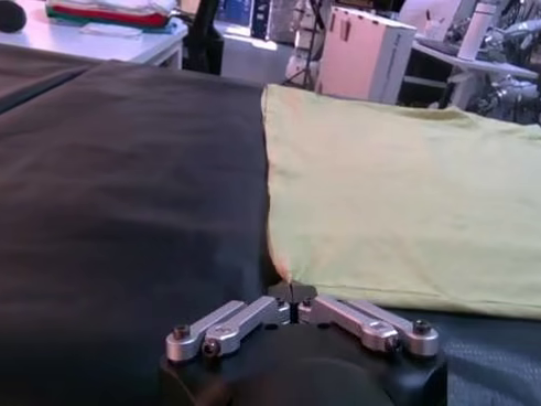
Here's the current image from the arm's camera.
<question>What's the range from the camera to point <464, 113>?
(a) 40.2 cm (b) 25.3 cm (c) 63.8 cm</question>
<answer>c</answer>
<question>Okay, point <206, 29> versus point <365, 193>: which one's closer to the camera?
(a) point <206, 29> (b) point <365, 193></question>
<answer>b</answer>
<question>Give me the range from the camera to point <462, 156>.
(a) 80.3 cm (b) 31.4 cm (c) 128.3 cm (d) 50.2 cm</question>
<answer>d</answer>
